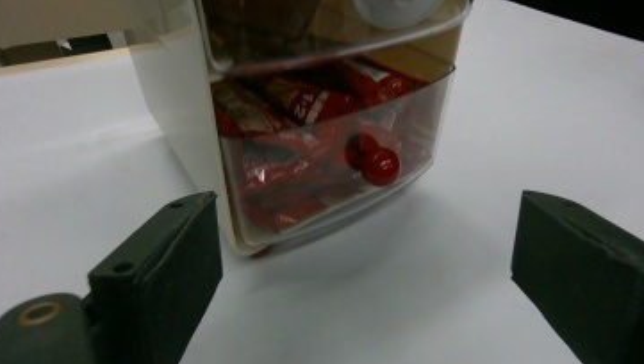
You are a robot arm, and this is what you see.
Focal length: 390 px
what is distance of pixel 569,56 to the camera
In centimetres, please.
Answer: 41.8
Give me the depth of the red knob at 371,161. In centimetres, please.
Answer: 16.5
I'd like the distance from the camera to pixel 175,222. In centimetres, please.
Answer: 8.2
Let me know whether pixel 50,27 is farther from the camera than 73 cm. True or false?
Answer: True.
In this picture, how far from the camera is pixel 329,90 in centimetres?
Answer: 18.5
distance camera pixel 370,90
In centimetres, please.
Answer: 18.1
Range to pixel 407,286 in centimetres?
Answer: 18.6
